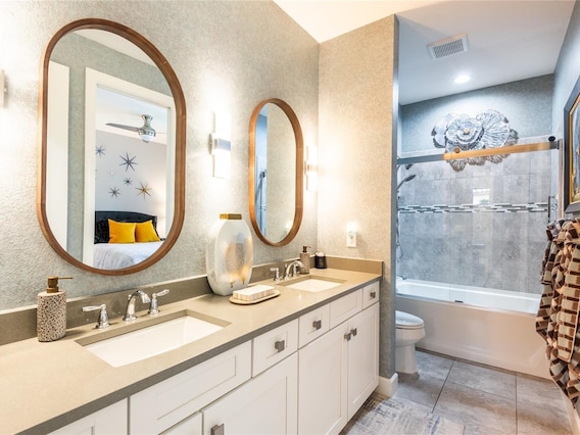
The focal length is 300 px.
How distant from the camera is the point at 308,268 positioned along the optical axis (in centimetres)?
227

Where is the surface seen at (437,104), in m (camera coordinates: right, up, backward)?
(1.82, 1.40, -3.83)

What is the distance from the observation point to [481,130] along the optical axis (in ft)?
11.5

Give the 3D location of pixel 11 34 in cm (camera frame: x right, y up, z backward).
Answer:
(-94, 62, -98)

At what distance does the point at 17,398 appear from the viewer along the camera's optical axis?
2.17 feet

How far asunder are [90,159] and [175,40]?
0.76m

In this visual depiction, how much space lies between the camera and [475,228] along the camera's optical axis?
337cm

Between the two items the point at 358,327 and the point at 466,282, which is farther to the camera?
the point at 466,282

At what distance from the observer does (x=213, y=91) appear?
1698 millimetres

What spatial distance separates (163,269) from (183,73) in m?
1.00

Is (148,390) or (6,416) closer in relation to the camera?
(6,416)

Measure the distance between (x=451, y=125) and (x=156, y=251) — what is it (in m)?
3.69

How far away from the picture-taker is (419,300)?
9.81ft

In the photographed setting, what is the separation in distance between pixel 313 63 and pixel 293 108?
526mm

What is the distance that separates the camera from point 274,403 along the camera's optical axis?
123cm

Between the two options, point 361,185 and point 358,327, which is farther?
point 361,185

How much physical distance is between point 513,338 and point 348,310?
1758 millimetres

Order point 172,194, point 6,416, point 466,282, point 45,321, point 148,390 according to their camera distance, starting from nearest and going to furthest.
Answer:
point 6,416, point 148,390, point 45,321, point 172,194, point 466,282

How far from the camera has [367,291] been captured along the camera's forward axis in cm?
206

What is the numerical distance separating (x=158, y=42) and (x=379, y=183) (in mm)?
1669

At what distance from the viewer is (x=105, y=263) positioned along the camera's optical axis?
1.21m

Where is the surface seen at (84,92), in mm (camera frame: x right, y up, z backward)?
(-822, 499, -1171)

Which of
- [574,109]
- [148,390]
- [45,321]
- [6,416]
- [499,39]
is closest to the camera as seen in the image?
[6,416]
